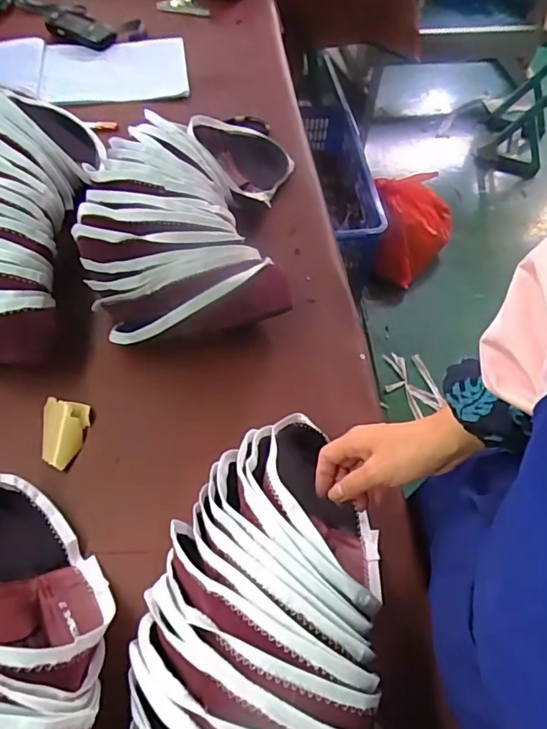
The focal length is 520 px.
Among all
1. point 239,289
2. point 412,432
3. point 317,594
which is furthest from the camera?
point 239,289

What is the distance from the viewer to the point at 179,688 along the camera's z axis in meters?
0.403

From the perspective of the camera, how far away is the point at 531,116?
2.277 m

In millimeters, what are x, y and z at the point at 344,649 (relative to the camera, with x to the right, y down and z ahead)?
(56, 226, 411)

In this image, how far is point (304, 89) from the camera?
2584mm

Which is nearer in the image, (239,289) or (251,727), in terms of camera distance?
(251,727)

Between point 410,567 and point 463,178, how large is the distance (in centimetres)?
205.9

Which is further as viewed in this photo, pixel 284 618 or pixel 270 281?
pixel 270 281

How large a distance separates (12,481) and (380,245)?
4.590 feet

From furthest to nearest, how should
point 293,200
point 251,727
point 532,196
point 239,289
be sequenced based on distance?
1. point 532,196
2. point 293,200
3. point 239,289
4. point 251,727

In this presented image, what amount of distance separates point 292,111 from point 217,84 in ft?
0.666

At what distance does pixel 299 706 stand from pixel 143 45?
1.395 meters

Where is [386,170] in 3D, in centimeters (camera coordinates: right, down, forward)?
(56.3, -96.6, 258.5)

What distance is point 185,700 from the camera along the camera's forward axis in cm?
39.4

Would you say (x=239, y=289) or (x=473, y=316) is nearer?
(x=239, y=289)

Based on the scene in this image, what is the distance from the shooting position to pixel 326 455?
52.7 centimetres

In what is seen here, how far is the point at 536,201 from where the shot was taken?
2227mm

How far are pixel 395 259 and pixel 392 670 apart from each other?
1.449m

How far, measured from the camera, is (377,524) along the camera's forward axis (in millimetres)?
594

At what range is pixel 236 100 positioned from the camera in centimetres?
106.9

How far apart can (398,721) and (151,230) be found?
0.573 m

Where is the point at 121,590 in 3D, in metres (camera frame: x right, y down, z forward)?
(-0.158, 0.235, 0.542)

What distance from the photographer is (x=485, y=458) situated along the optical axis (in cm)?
44.6
